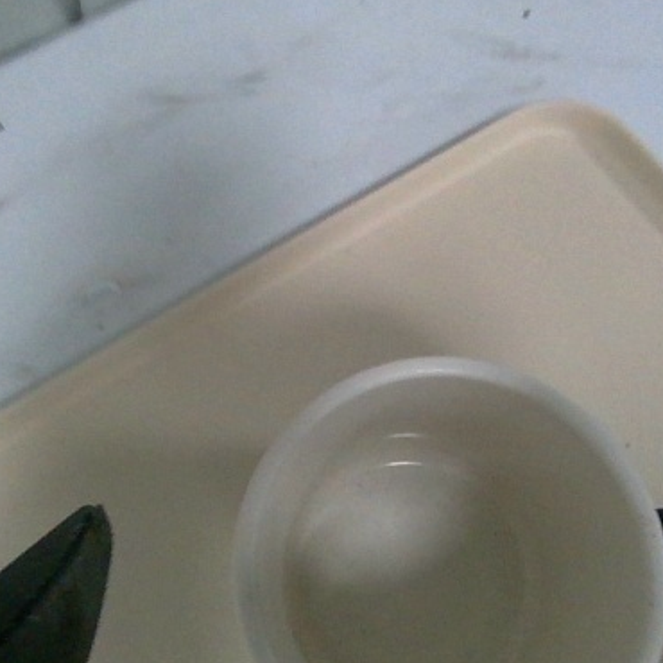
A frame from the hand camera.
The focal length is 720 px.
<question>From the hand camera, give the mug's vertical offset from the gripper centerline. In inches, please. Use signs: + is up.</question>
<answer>-4</answer>
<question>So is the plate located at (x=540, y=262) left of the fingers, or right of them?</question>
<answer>right</answer>
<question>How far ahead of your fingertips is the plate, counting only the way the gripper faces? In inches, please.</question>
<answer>7</answer>
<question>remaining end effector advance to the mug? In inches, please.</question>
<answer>4</answer>
